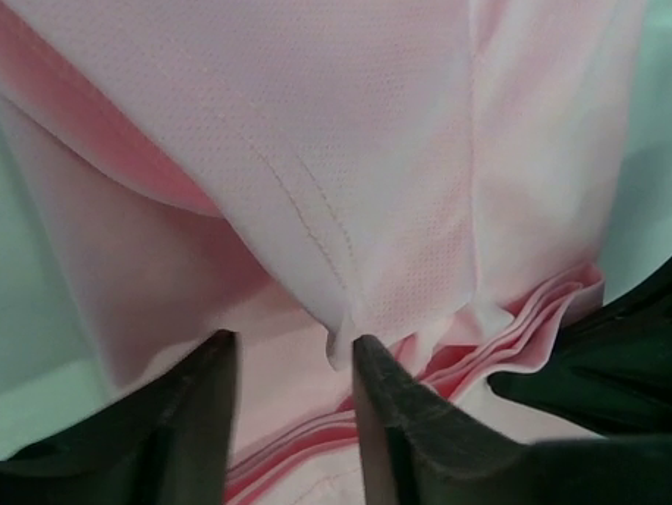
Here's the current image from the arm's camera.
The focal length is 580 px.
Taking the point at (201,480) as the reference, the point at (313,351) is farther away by 9 cm.
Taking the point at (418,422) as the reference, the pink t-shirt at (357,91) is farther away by 5 cm.
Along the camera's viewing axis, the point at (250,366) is 18 cm out.
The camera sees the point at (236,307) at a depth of 17 cm.
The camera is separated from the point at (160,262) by 14 cm.
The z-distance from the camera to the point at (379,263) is 16 cm.
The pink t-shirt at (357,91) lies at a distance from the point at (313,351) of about 9 cm.
